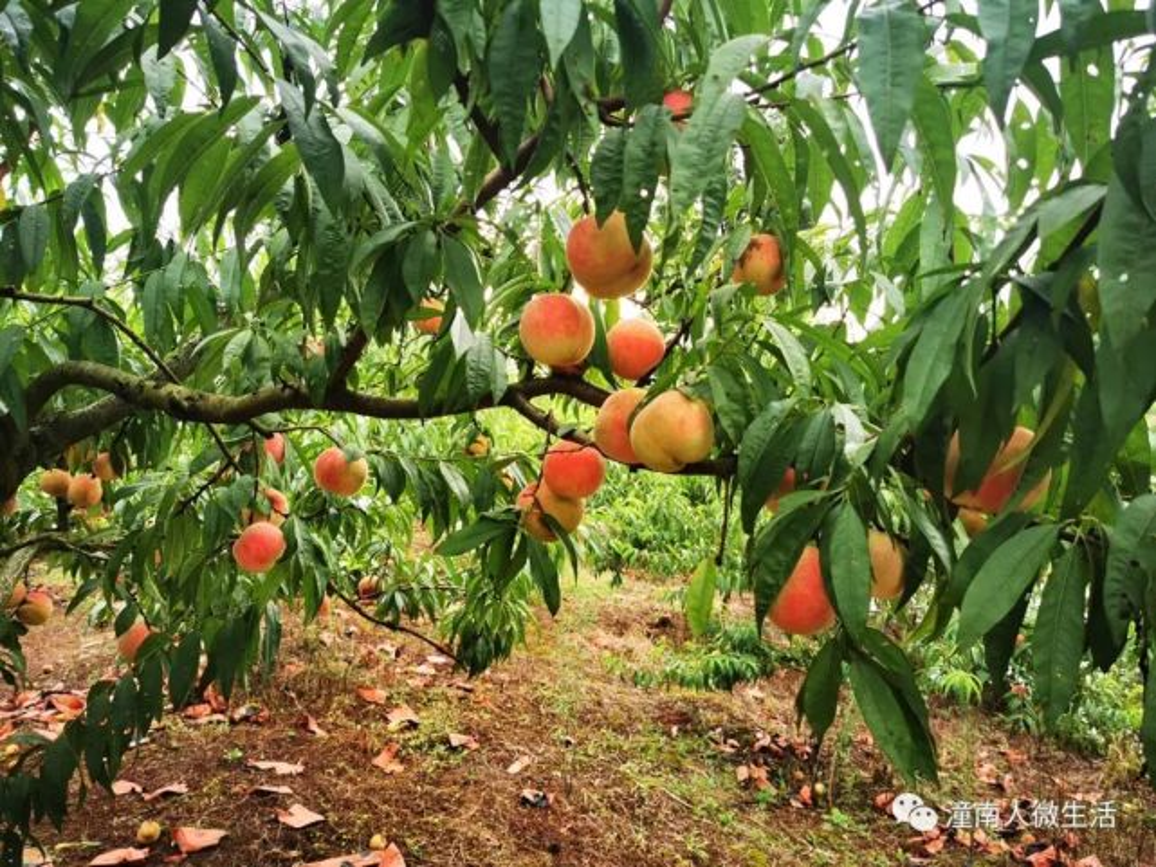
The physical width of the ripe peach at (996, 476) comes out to 8.0 centimetres.
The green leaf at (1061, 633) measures 3.1 centimetres across.
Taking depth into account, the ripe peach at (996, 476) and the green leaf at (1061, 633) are 15.7 centimetres apart.
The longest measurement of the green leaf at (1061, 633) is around 11.8 centimetres.
